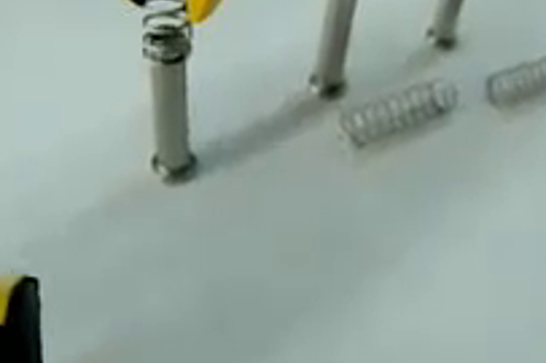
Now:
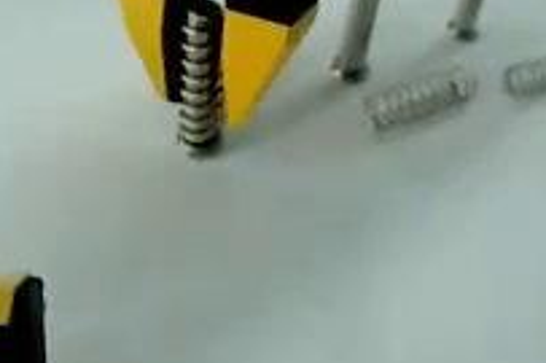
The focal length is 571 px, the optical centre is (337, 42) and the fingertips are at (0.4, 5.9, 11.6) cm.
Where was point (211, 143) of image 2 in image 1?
[189, 168]
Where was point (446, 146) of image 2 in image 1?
[429, 157]
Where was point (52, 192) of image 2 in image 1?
[42, 214]
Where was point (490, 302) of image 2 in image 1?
[477, 317]
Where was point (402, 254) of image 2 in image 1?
[385, 271]
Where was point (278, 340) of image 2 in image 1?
[267, 358]
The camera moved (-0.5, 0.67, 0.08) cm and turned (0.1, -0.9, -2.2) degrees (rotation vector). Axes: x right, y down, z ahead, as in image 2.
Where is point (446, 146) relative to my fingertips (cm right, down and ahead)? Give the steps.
Match in image 1: (429, 157)
Lens distortion: small
With the camera's turn undone = (429, 157) rotated by (-0.1, 0.9, 2.2) degrees = (434, 162)
Parallax in y = 162 - 146 = 16 px
Pixels from centre = 162 - 42 = 120 px
Depth = (focal length * move down - pixels from centre * move ahead) / parallax = (571 * 0.67 - 120 * 0.08) / 16 = (382.57 - 9.6) / 16 = 372.97 / 16 = 23.3 cm
Right of the camera ~ 4.6 cm
Down from the camera ~ 4.3 cm
From the fingertips = (right, down, depth) - fingertips = (4.6, 4.3, 23.3) - (0.4, 5.9, 11.6) = (4.2, -1.6, 11.7) cm
Between the fingers? no
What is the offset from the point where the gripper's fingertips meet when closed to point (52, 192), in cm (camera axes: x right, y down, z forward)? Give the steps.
Match in image 1: (42, 214)
Lens distortion: too large to triangulate
Depth ~ 17.0 cm
Right of the camera ~ -9.6 cm
Down from the camera ~ 5.0 cm
From the fingertips = (right, down, depth) - fingertips = (-9.6, 5.0, 17.0) - (0.4, 5.9, 11.6) = (-10.0, -0.9, 5.4) cm
Between the fingers? no
